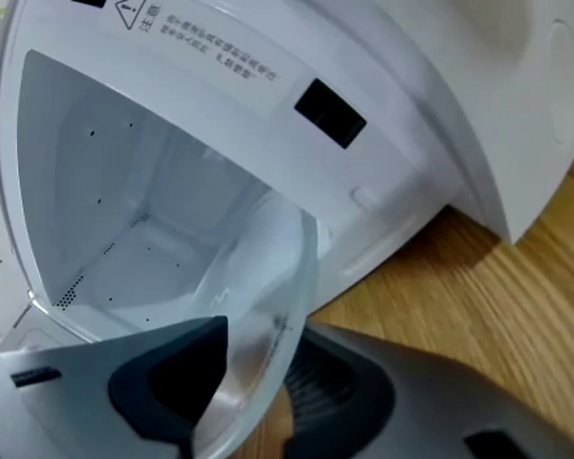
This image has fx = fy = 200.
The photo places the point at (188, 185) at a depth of 12.4 inches.
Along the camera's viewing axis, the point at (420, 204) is 3.0 inches out.
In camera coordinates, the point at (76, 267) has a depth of 6.6 inches.
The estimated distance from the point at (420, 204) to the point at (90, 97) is 8.5 inches.
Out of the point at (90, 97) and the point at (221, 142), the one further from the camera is the point at (90, 97).
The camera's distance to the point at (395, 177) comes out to 2.8 inches.
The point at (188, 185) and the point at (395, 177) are 13.0 inches apart.
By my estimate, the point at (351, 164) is 2.6 inches from the camera.
